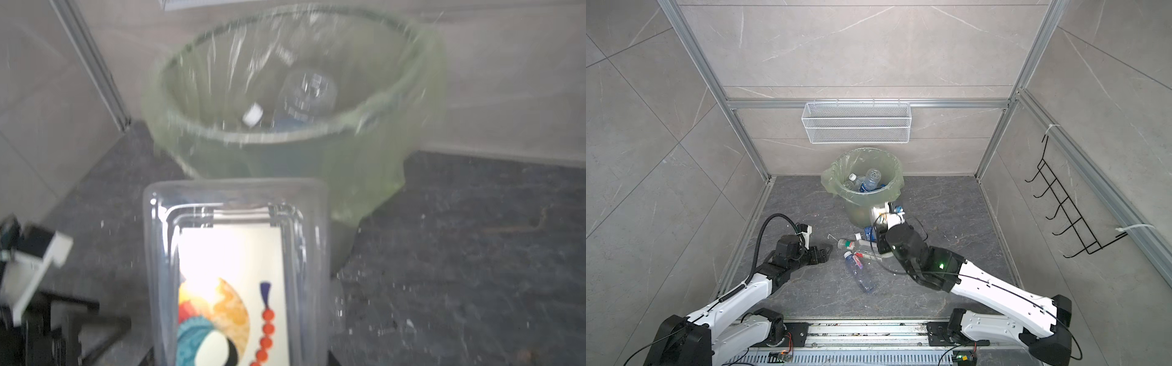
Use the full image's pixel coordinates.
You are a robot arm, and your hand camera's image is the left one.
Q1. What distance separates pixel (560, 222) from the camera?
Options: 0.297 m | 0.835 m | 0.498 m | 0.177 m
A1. 0.498 m

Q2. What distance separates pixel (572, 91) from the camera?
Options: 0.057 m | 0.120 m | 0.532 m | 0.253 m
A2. 0.532 m

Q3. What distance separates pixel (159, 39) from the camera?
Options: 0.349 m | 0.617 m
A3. 0.617 m

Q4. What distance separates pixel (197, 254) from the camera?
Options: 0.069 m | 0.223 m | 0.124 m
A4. 0.069 m

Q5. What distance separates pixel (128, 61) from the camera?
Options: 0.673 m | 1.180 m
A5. 0.673 m

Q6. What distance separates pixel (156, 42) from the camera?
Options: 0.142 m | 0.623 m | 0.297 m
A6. 0.623 m

